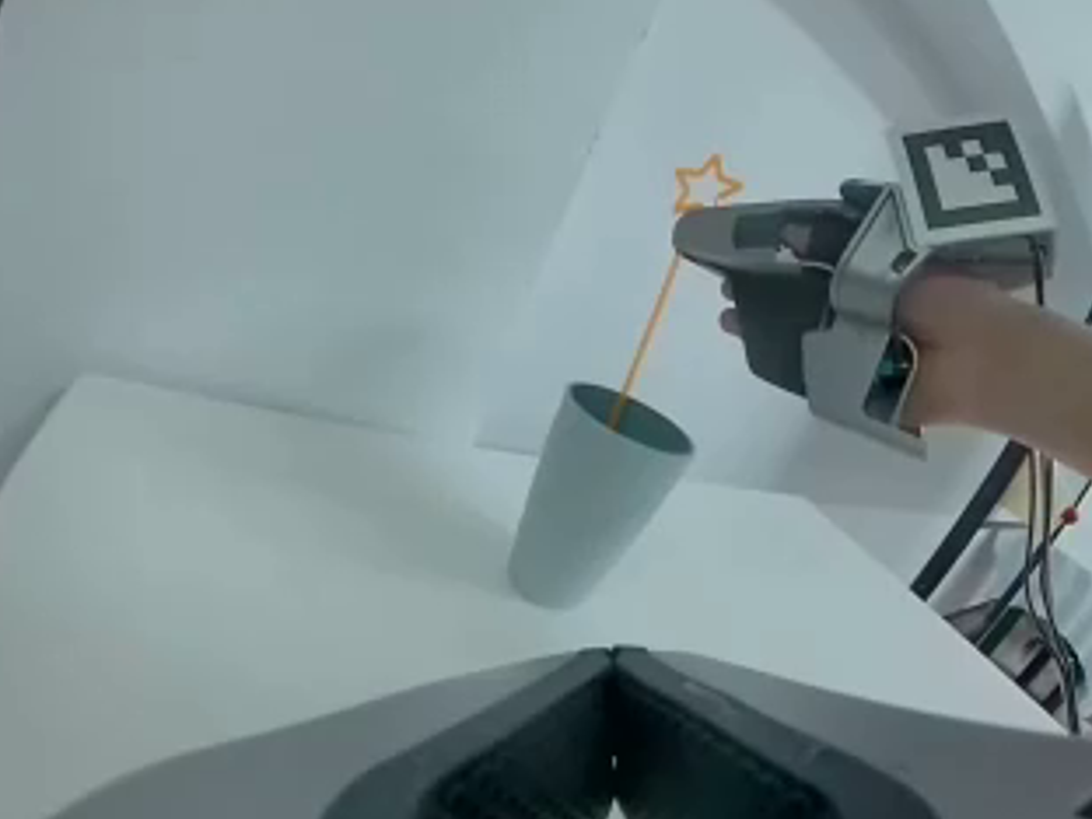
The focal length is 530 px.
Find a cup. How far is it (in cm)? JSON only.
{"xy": [603, 484], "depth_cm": 26.6}
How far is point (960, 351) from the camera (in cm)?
20.4
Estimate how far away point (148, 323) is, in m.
0.293
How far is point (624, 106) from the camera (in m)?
0.533
